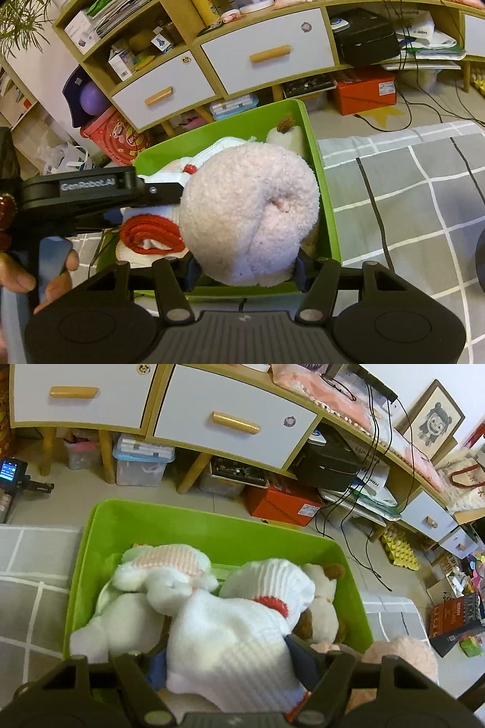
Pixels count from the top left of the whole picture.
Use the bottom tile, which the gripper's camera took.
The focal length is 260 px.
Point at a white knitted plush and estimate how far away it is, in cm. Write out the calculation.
Location: (228, 640)
Edges: (168, 641), (292, 667)
Apparent size = √((292 − 168)² + (667 − 641)²) = 127 px
True size ≈ 6.2 cm
Distance = focal length × true size / apparent size = 260 × 6.2 / 127 = 12.7 cm
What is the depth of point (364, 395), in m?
0.673
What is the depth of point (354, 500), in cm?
78.2
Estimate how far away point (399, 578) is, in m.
1.081
